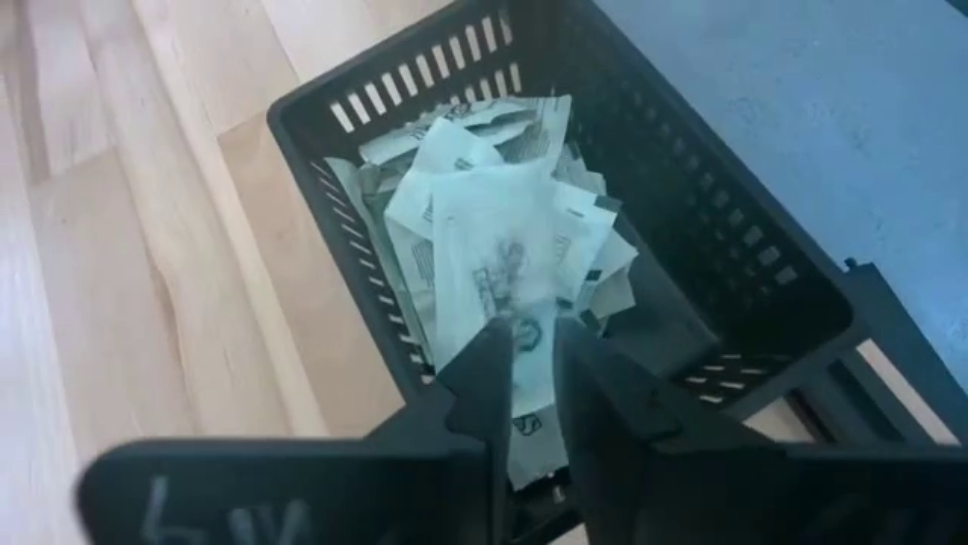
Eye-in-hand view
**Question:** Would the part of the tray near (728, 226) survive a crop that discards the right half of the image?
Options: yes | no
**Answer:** no

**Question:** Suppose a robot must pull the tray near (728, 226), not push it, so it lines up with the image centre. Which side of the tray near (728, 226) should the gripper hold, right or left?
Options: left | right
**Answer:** left

